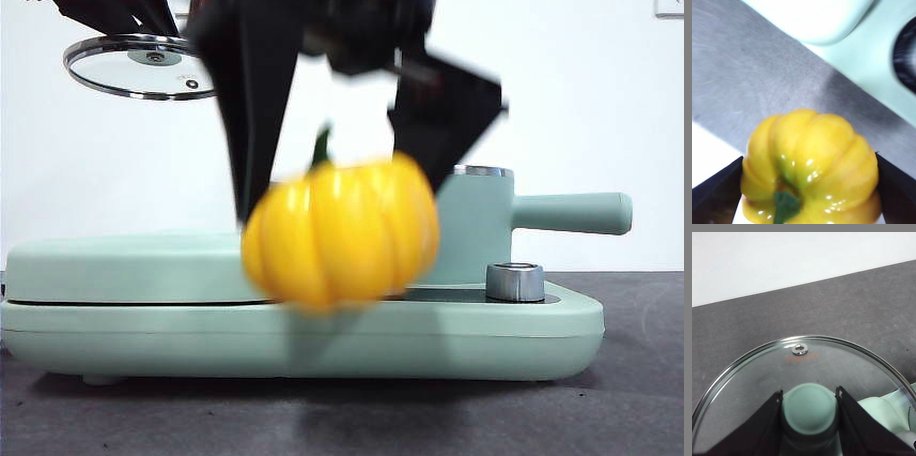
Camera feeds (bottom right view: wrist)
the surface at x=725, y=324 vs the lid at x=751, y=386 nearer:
lid at x=751, y=386
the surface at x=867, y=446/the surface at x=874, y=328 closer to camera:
surface at x=867, y=446
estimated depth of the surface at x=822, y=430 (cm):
10
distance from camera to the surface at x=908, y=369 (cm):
45
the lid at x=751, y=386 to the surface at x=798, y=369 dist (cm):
4
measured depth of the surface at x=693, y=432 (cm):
14
